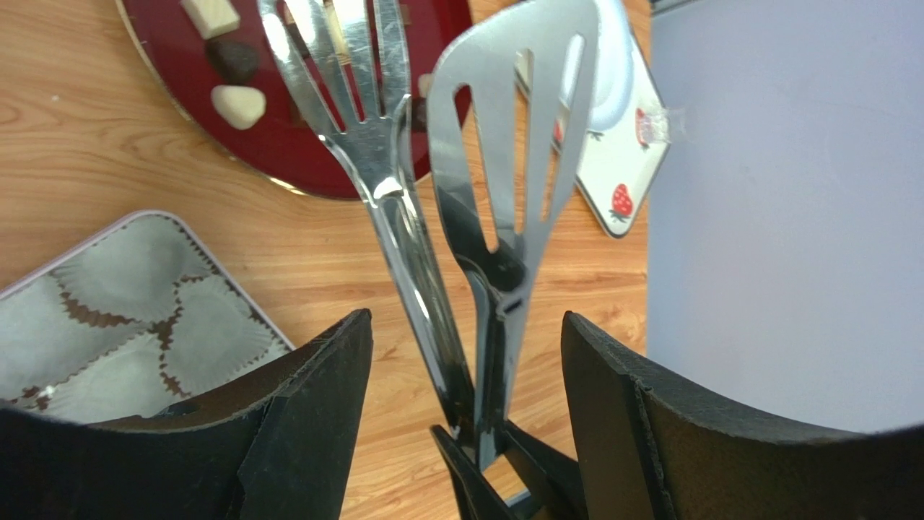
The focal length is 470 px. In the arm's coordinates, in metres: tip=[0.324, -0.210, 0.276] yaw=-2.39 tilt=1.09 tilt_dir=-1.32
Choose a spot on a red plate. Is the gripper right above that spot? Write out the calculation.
Red plate: at (277, 146)
Spot straight below the gripper: (244, 294)
Offset right in the picture ≈ 0.034 m
Offset up in the picture ≈ 0.113 m
Picture right, in the arm's axes = (cos(yaw), sin(yaw)) = (cos(-2.39), sin(-2.39)) = (-0.731, -0.683)
Picture up, in the arm's axes = (-sin(yaw), cos(yaw)) = (0.683, -0.731)
Move = offset right × picture right + offset up × picture up = 0.034 × (-0.731, -0.683) + 0.113 × (0.683, -0.731) = (0.052, -0.106) m
Target = tip + move = (0.324, -0.210) + (0.052, -0.106) = (0.376, -0.316) m
Length of the move = √(0.052² + (-0.106)²) = 0.118 m
Lined up (within 0.02 m)? 0.118 ≥ 0.02, so no
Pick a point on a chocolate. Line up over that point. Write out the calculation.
Chocolate: at (232, 56)
Spot straight below the gripper: (244, 294)
Offset right in the picture ≈ -0.006 m
Offset up in the picture ≈ 0.165 m
Picture right, in the arm's axes = (cos(yaw), sin(yaw)) = (cos(-2.39), sin(-2.39)) = (-0.731, -0.683)
Picture up, in the arm's axes = (-sin(yaw), cos(yaw)) = (0.683, -0.731)
Move = offset right × picture right + offset up × picture up = -0.006 × (-0.731, -0.683) + 0.165 × (0.683, -0.731) = (0.117, -0.117) m
Target = tip + move = (0.324, -0.210) + (0.117, -0.117) = (0.441, -0.327) m
Length of the move = √(0.117² + (-0.117)²) = 0.165 m
Lined up already (within 0.02 m)? 0.165 ≥ 0.02, so no
